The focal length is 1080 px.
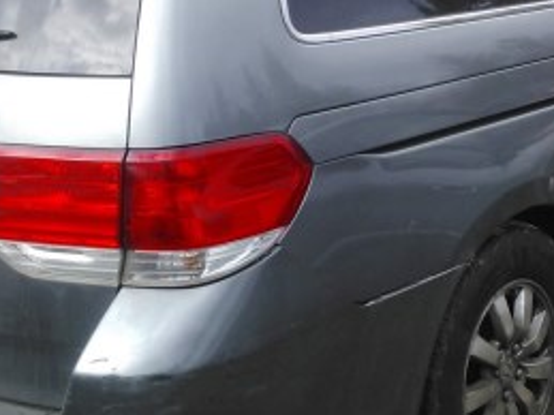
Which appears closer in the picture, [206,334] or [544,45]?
[206,334]

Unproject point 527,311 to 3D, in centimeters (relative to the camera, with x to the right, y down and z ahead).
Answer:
(65, 27, 278)

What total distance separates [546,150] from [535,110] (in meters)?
0.11

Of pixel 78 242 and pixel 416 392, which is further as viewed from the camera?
pixel 416 392

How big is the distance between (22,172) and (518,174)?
120 cm

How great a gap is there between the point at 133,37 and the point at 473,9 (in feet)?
3.21

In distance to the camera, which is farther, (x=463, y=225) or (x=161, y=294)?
(x=463, y=225)

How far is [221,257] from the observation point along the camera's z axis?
2.04 meters

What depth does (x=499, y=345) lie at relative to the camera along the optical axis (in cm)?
273

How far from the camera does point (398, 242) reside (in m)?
2.29

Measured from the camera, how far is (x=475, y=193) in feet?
8.12

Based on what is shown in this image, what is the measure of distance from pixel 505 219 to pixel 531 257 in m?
0.21

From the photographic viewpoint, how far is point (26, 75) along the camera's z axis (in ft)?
6.88

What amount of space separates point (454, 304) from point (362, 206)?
0.44m

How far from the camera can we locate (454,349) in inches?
99.8

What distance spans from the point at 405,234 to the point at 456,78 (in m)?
0.41

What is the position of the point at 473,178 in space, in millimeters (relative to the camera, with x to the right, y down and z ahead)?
(454, -67, 2473)

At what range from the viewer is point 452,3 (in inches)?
102

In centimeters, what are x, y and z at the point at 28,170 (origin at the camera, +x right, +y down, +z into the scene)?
(-46, -7, 205)

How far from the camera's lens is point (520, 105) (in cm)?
264

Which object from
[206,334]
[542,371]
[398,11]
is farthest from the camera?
[542,371]

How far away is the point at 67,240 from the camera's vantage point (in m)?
2.06

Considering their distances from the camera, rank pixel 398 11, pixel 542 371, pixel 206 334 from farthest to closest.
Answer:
1. pixel 542 371
2. pixel 398 11
3. pixel 206 334
